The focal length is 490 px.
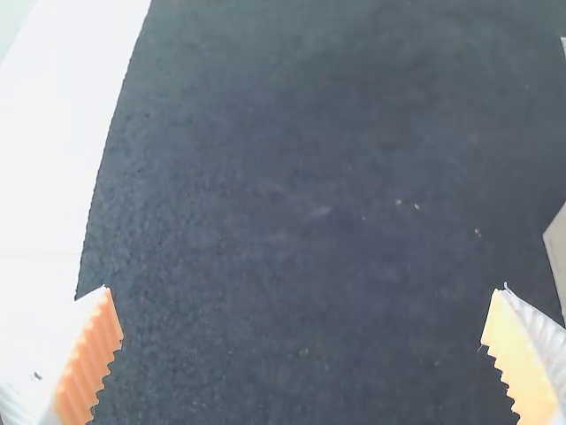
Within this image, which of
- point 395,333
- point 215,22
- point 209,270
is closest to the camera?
point 395,333

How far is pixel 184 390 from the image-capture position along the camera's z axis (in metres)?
0.347

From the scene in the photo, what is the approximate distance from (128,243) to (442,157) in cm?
30.5

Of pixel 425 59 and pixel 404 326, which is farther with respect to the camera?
pixel 425 59

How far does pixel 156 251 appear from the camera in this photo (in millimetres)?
408

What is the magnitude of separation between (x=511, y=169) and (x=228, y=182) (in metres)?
0.277

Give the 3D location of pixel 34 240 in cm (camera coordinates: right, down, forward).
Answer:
(-28.1, 2.0, 43.2)

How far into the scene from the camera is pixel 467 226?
41.6 cm

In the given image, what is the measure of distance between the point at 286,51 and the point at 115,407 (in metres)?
0.420

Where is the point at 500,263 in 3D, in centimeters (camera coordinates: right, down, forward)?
(17.1, 3.7, 39.7)

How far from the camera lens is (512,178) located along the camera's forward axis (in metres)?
0.442

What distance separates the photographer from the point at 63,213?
0.446 meters

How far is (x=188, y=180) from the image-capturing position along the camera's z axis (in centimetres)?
44.6

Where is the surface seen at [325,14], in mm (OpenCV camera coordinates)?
(27, -265, 578)

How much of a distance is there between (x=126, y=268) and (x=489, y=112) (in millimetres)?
402

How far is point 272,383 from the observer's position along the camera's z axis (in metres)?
0.351

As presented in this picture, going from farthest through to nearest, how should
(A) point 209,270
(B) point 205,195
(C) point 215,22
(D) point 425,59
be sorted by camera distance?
(C) point 215,22 > (D) point 425,59 > (B) point 205,195 > (A) point 209,270

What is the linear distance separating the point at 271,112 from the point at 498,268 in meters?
0.270

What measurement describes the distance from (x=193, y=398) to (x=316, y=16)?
0.470m

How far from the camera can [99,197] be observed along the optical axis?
1.440ft

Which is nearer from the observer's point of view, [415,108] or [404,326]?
[404,326]

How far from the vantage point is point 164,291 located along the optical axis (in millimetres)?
389

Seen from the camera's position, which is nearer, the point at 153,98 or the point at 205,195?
the point at 205,195
